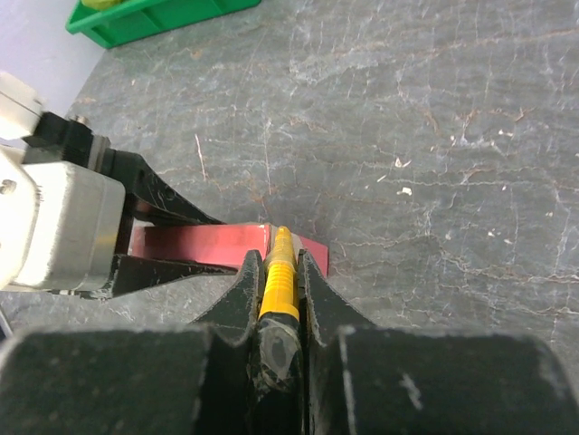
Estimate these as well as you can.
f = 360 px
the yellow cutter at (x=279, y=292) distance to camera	9.7 cm.
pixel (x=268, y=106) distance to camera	36.8 cm.
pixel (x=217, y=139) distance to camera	38.9 cm.
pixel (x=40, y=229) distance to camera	11.1 cm.
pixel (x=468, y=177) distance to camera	24.8 cm.
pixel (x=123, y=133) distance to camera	49.0 cm.
